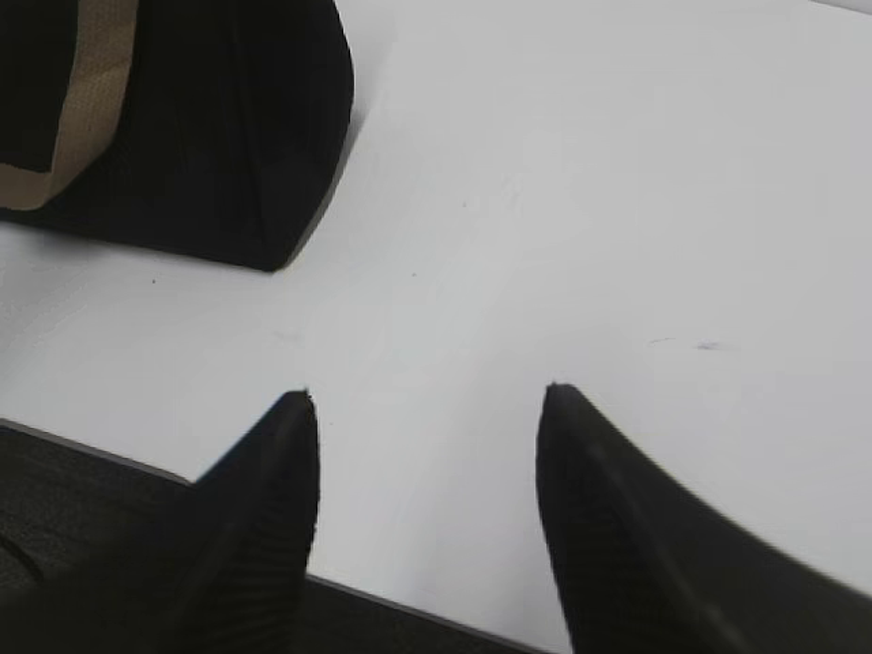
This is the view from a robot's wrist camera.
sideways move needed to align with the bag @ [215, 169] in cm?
11 cm to the left
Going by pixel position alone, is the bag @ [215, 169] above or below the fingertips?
above
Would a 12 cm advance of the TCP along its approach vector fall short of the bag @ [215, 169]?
yes
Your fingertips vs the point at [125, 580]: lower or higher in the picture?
higher
